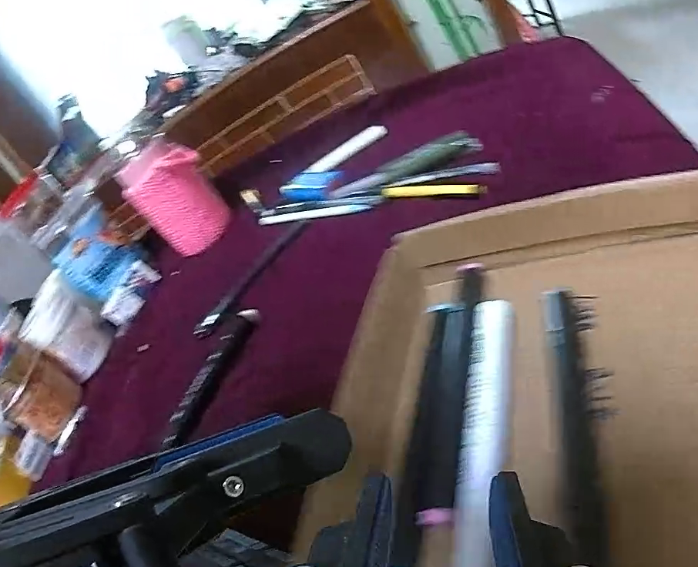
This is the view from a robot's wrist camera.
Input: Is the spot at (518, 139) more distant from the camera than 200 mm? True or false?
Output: True.
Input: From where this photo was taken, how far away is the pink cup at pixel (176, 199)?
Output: ~514 mm.
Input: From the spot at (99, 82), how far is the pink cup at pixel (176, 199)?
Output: ~1200 mm.
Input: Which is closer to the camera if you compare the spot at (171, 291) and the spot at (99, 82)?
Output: The spot at (171, 291).
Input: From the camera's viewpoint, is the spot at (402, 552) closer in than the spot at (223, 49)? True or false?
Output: True.
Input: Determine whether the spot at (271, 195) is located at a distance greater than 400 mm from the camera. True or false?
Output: True.
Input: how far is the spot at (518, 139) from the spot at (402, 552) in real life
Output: ~329 mm.
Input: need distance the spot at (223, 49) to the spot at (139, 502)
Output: ~1294 mm.
